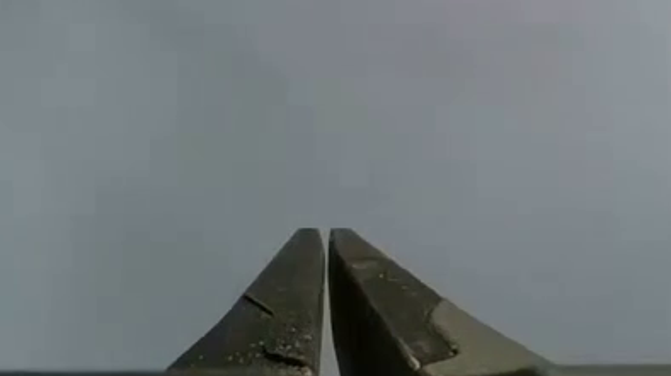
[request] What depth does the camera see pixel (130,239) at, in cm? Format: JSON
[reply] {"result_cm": 14.7}
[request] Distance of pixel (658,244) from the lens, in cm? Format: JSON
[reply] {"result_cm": 14.2}
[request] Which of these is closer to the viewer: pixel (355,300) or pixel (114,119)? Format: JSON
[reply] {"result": "pixel (355,300)"}
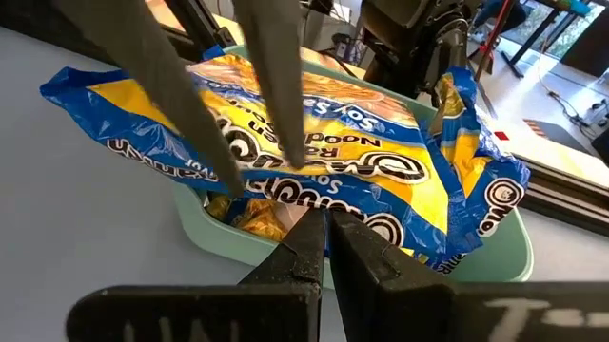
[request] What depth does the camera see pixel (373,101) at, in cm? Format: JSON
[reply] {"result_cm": 15.3}
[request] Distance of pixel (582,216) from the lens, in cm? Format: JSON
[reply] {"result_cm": 33.6}
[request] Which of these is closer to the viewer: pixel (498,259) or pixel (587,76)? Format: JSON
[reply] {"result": "pixel (498,259)"}
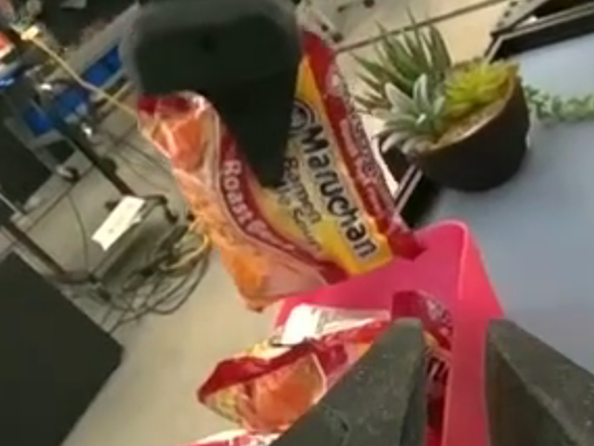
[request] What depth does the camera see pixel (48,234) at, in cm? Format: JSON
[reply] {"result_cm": 434.8}
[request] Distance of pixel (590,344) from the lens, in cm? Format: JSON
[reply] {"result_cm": 33.8}
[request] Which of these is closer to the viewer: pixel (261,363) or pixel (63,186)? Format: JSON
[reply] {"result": "pixel (261,363)"}
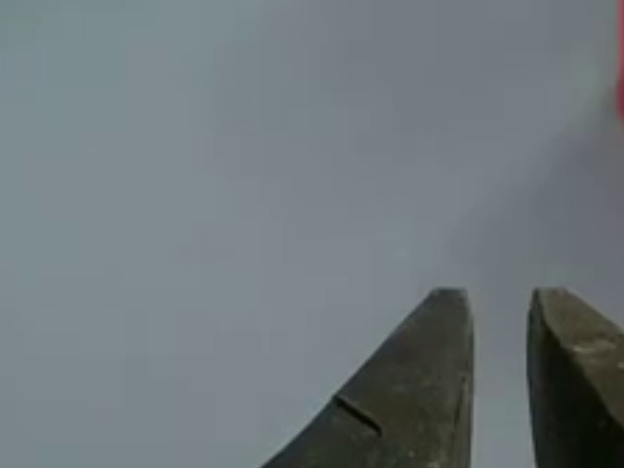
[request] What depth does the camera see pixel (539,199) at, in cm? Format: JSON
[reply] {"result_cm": 31.7}
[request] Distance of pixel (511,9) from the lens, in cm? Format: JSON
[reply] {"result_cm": 36.3}
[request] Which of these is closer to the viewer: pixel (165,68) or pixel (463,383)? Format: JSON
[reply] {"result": "pixel (463,383)"}
